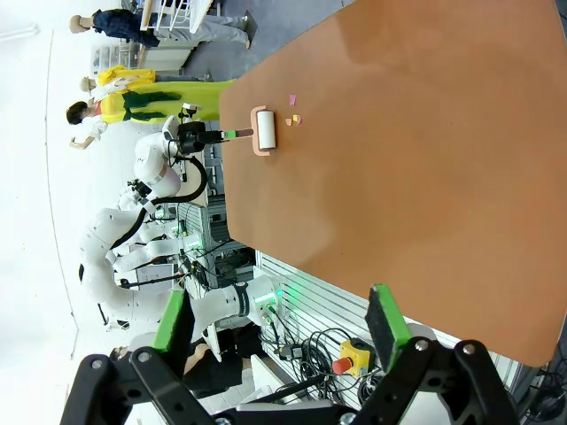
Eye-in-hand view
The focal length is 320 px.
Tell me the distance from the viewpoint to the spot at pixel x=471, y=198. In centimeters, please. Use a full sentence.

The spot at pixel x=471, y=198 sits 39.8 cm from the camera.

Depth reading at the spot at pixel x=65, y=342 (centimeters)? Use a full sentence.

As far as I can tell, the spot at pixel x=65, y=342 is 324.1 cm from the camera.

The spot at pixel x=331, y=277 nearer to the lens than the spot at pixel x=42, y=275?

Yes.

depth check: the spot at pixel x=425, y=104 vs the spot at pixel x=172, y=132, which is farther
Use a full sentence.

Between the spot at pixel x=425, y=104 and the spot at pixel x=172, y=132, the greater distance from the camera belongs to the spot at pixel x=172, y=132.

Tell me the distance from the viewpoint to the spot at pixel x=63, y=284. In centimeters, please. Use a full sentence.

The distance between the lens and the spot at pixel x=63, y=284 is 332.5 cm.

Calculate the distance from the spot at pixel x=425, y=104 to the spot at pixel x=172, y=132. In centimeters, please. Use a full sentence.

Taking depth into account, the spot at pixel x=425, y=104 and the spot at pixel x=172, y=132 are 69.9 cm apart.

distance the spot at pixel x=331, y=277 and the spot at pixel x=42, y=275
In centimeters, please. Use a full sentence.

A straight line from the spot at pixel x=331, y=277 to the spot at pixel x=42, y=275 would be 403.2 cm long.

